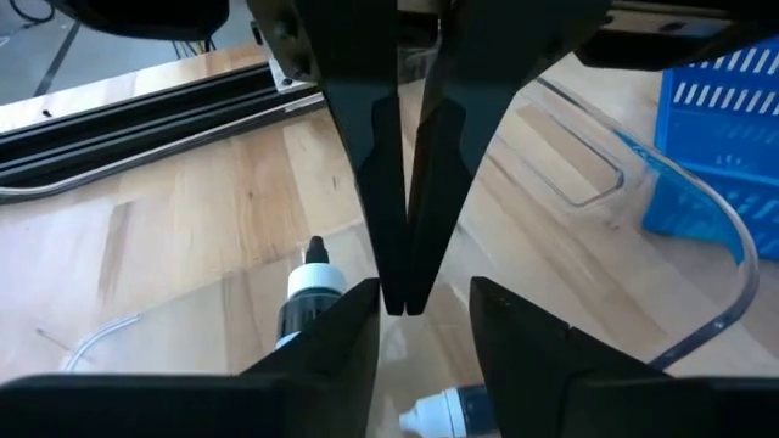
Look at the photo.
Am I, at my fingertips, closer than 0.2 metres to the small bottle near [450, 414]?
yes
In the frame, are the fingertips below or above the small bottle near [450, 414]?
above
